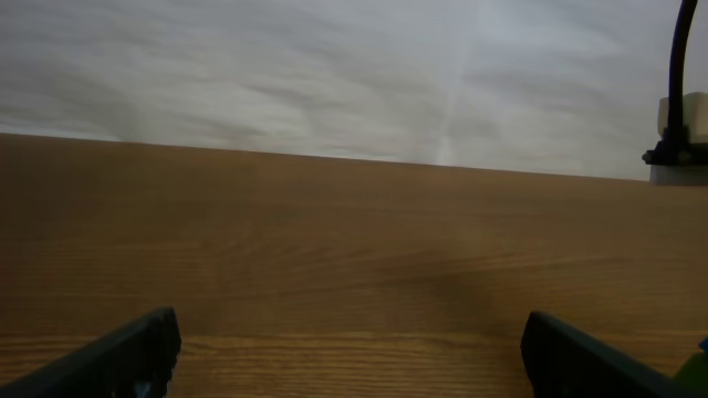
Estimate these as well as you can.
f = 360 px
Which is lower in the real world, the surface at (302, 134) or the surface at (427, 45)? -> surface at (302, 134)
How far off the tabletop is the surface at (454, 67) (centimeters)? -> 17.7
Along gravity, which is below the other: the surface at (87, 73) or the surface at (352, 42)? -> surface at (87, 73)
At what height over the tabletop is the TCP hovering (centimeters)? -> 17.5
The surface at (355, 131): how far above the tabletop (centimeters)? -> 5.1
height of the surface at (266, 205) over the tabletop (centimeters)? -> 0.0
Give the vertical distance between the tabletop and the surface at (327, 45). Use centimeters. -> 18.5
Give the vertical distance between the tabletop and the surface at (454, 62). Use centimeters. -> 18.5
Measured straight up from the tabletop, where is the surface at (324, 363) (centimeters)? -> 0.0
